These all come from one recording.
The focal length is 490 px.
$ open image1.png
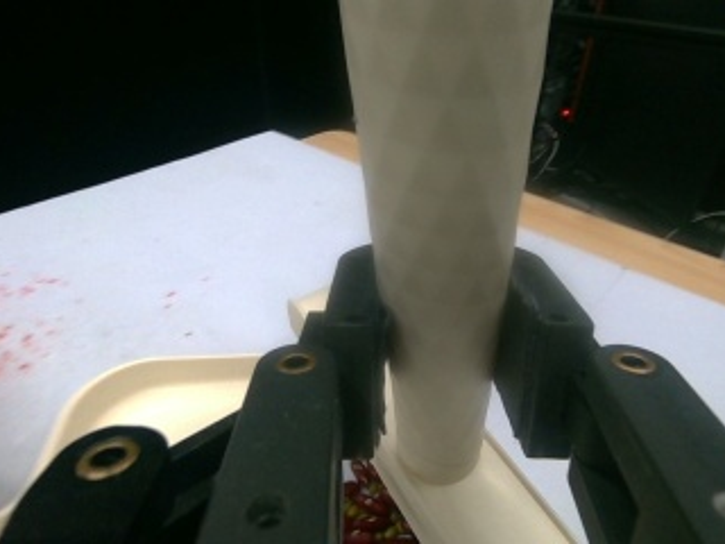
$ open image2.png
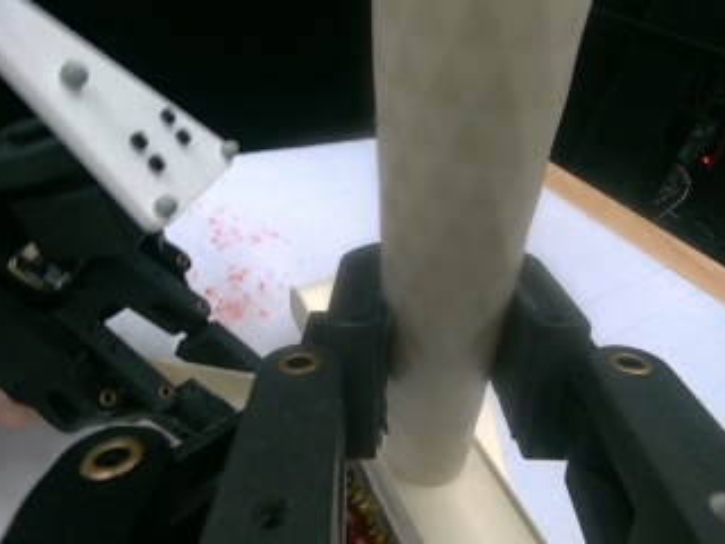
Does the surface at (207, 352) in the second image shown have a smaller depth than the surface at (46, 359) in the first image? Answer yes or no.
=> Yes.
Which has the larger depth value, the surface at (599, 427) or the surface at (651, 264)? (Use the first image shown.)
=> The surface at (651, 264).
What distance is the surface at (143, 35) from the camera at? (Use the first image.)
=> 40.6 inches.
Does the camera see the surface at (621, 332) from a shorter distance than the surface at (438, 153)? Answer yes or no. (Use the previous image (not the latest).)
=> No.
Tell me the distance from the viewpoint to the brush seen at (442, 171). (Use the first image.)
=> 2.5 inches.
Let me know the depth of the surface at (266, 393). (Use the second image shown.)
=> 2.6 inches.
